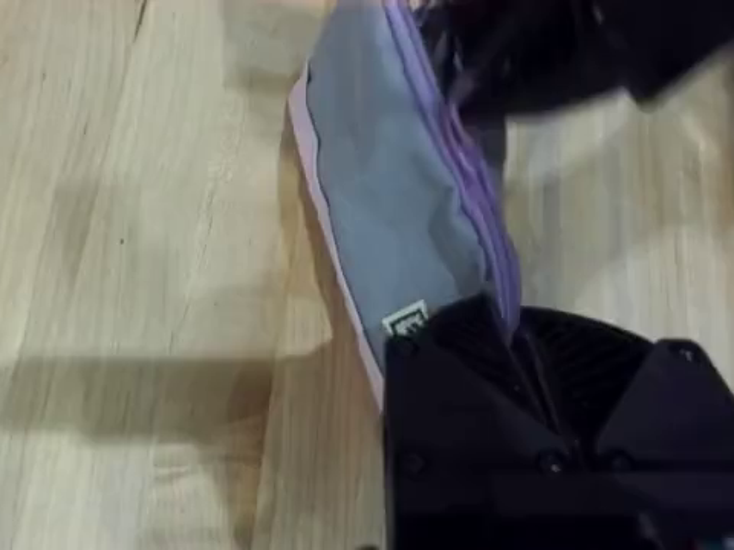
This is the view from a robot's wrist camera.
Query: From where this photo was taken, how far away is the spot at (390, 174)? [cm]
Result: 20.9
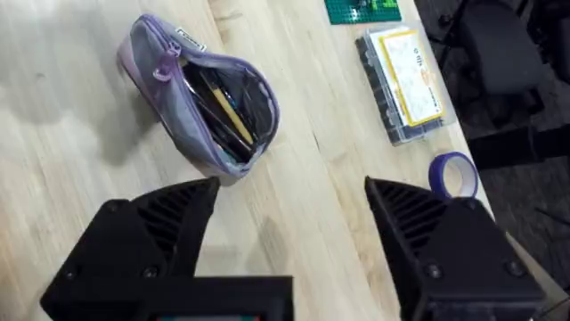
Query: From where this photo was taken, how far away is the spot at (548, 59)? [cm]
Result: 170.3
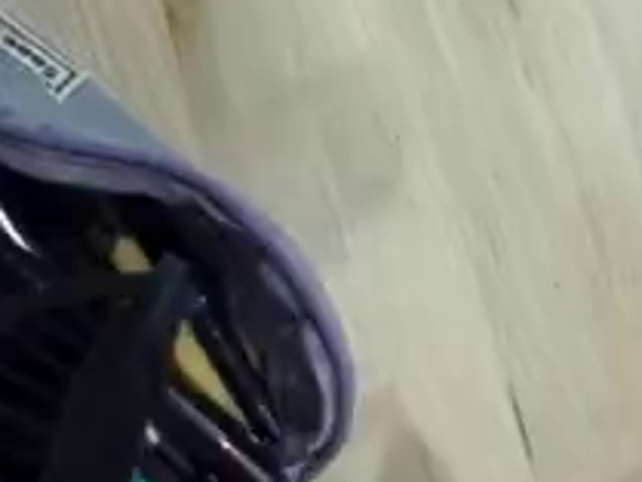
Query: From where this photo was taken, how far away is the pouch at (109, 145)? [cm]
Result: 32.5
